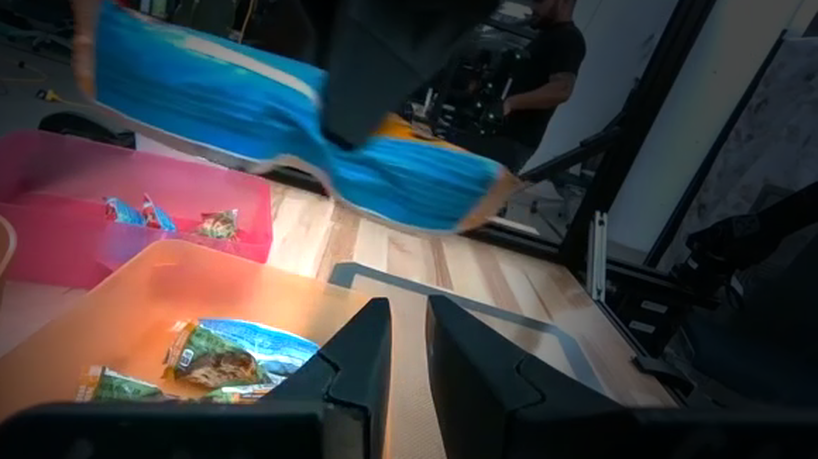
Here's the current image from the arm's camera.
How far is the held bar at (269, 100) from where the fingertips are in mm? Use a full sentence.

From the fingertips, the distance to the held bar at (269, 100) comes to 64 mm.

